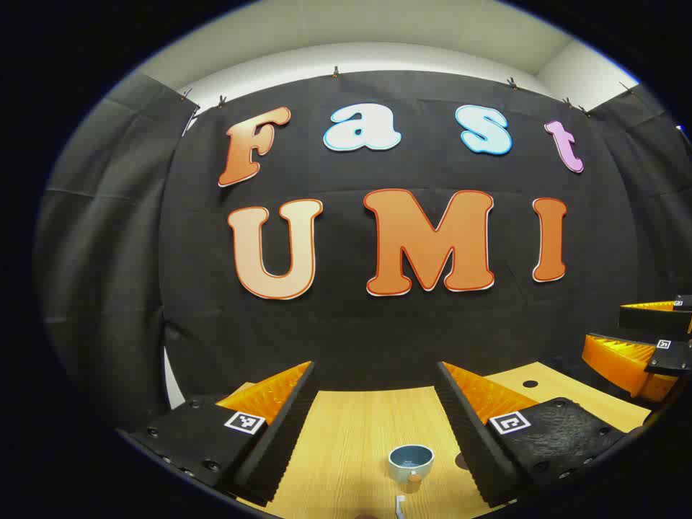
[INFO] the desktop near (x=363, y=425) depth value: 440 millimetres
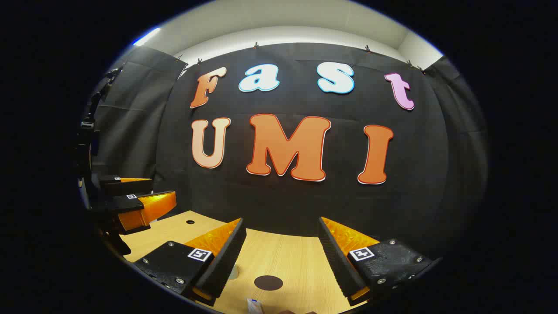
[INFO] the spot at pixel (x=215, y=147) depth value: 739 millimetres
